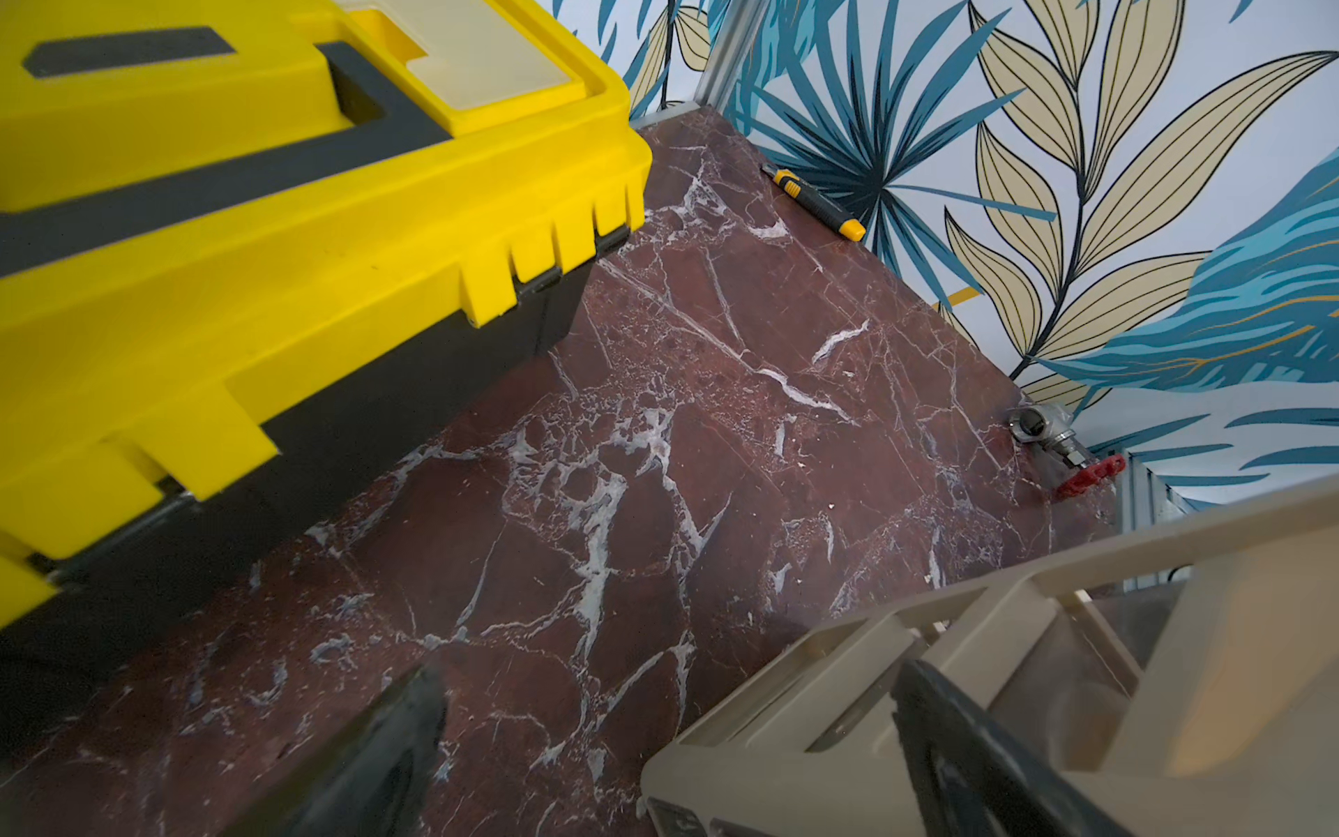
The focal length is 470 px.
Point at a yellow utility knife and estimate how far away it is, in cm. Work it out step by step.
Pixel: (814, 204)
Opposite edges: (762, 166), (863, 237)
Span in pixels = √((863 - 762)² + (237 - 166)²) = 123 px
True span ≈ 15.9 cm
Depth = focal length · true span / span in pixels = 470 · 15.9 / 123 = 60.8 cm
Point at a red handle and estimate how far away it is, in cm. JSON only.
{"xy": [1091, 476], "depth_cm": 50.4}
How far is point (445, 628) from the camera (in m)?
0.253
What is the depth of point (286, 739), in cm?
21.1
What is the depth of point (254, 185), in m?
0.134
